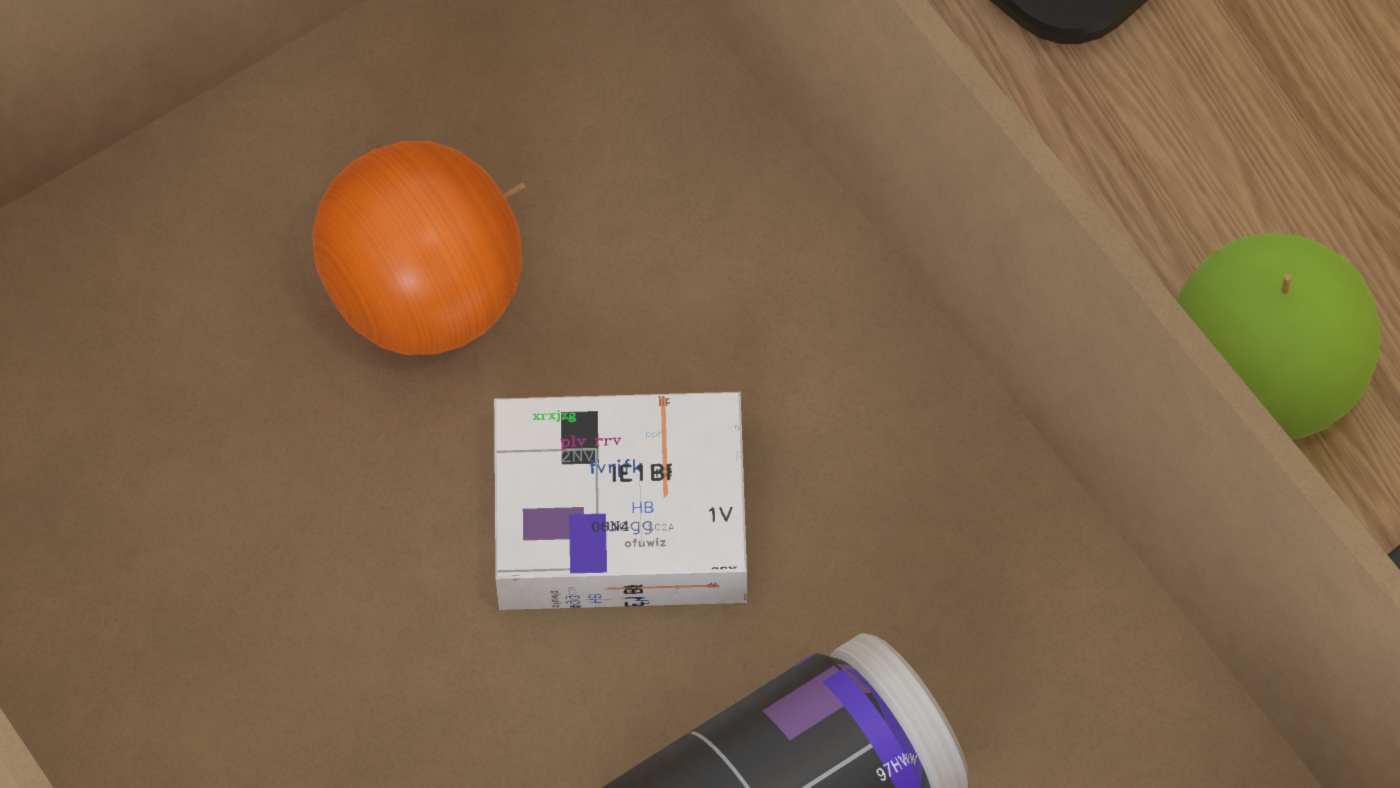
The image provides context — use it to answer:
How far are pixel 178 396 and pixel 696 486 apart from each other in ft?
0.651

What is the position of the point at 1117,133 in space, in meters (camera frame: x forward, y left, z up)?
(1.738, -0.157, 0.098)

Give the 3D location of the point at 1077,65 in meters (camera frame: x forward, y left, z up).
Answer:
(1.752, -0.143, 0.125)

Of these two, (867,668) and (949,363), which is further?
(949,363)

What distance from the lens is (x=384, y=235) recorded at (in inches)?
64.20

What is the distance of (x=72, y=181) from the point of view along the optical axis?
172.7 centimetres

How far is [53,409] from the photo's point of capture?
168.3 cm

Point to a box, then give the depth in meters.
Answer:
(619, 501), 1.633 meters

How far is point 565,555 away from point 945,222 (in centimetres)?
18.0

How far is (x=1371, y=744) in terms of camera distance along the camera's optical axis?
1546 mm

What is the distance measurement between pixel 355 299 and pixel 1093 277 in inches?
10.82

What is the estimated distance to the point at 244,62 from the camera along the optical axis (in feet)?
5.723

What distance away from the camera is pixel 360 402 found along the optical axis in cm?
168.3

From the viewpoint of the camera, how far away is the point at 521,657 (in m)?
1.636

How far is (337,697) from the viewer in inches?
64.17

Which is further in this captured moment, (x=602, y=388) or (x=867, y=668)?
(x=602, y=388)

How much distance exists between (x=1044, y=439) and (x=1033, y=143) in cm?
16.9
